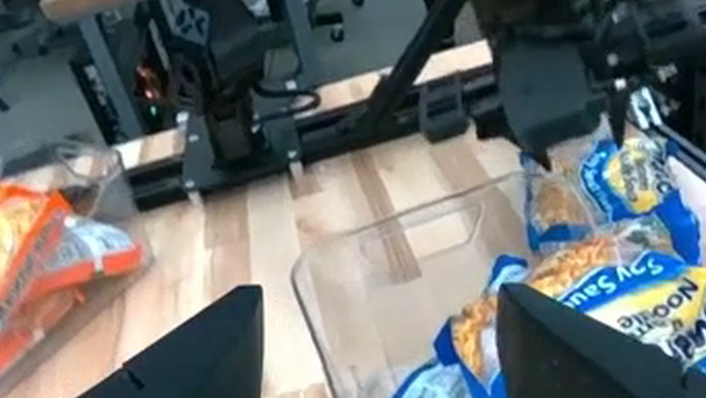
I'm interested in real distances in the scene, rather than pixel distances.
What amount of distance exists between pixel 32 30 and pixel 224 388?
515.9 centimetres

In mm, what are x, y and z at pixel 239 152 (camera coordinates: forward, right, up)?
(689, -119, 48)

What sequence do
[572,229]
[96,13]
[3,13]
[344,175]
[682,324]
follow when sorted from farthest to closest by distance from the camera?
[3,13], [96,13], [344,175], [572,229], [682,324]

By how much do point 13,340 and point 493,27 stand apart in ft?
1.402

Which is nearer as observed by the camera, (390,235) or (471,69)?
(390,235)

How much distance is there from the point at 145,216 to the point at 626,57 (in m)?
0.477

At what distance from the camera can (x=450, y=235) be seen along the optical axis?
0.556 metres

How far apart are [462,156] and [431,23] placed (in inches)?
5.19

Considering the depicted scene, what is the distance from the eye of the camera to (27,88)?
3786mm

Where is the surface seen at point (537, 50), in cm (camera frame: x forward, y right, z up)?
(41.6, 11.2, 9.0)

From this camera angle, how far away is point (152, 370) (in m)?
0.073

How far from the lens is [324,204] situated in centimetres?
63.6

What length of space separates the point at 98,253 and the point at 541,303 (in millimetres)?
539

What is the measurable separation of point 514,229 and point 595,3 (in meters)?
0.213

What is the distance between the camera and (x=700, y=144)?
0.773m

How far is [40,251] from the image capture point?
1.727 ft

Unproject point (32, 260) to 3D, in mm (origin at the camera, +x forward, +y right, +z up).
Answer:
(520, -257, -49)

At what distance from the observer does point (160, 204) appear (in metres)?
0.695

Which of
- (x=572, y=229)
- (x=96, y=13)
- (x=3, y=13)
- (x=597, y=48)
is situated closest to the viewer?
(x=597, y=48)

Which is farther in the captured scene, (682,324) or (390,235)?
(390,235)

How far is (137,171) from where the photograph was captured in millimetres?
730

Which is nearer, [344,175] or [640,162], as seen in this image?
[640,162]

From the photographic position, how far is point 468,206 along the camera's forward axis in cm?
58.2
